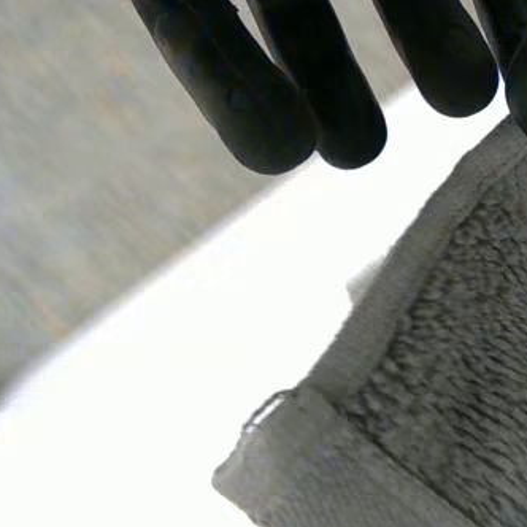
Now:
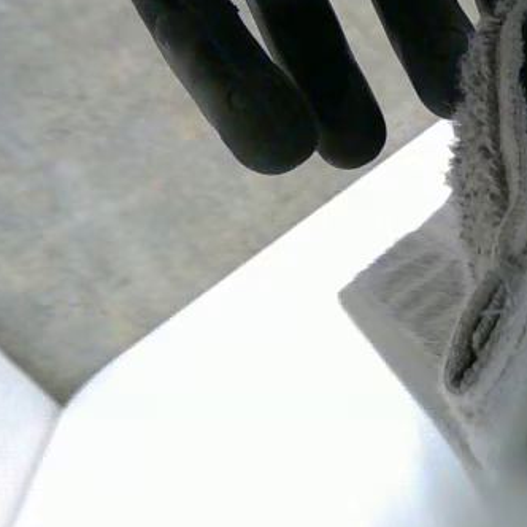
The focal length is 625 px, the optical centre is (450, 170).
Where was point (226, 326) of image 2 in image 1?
[158, 324]
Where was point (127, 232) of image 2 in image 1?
[57, 230]
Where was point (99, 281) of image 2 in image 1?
[28, 280]
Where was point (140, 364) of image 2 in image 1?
[73, 362]
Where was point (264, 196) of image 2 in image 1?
[198, 191]
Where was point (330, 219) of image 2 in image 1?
[265, 215]
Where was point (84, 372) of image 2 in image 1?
[16, 370]
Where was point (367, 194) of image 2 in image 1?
[301, 189]
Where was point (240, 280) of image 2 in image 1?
[174, 276]
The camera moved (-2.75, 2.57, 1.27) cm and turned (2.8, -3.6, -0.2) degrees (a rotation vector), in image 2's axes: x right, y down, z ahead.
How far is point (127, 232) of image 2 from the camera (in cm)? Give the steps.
In image 1: (57, 230)
Lens distortion: too large to triangulate
Depth ~ 60.9 cm
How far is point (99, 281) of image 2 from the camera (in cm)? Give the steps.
In image 1: (28, 280)
Lens distortion: too large to triangulate
Depth ~ 60.7 cm
